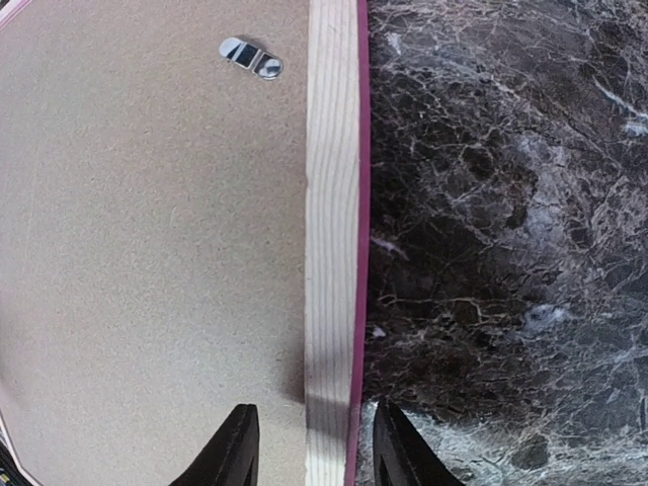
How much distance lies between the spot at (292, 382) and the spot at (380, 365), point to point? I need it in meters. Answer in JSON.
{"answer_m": 0.030}
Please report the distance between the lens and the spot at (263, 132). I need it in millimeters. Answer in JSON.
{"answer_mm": 104}
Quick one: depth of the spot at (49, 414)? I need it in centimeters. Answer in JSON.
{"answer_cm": 16.4}
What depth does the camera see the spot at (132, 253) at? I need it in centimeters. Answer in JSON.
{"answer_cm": 12.4}
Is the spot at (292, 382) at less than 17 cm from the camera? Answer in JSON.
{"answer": true}
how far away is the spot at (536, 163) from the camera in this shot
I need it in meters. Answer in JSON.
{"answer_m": 0.089}
